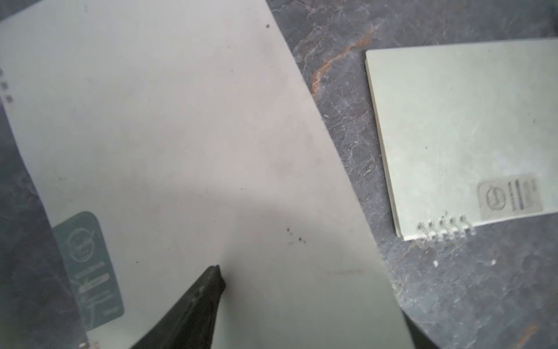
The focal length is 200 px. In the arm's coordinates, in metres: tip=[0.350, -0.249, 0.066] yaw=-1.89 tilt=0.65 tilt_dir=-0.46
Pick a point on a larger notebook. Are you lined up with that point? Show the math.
Larger notebook: pixel (181, 135)
Where the gripper would land if lowered vertically: (275, 256)
Offset right in the picture ≈ -0.057 m
Offset up in the picture ≈ 0.071 m
Picture right, in the arm's axes = (cos(yaw), sin(yaw)) = (cos(-1.89), sin(-1.89)) = (-0.314, -0.949)
Picture up, in the arm's axes = (-sin(yaw), cos(yaw)) = (0.949, -0.314)
Move = offset right × picture right + offset up × picture up = -0.057 × (-0.314, -0.949) + 0.071 × (0.949, -0.314) = (0.085, 0.032) m
Goal = tip + move = (0.350, -0.249) + (0.085, 0.032) = (0.435, -0.217) m
Distance to move = √(0.085² + 0.032²) = 0.091 m
Lined up (within 0.02 m)? 0.091 ≥ 0.02, so no
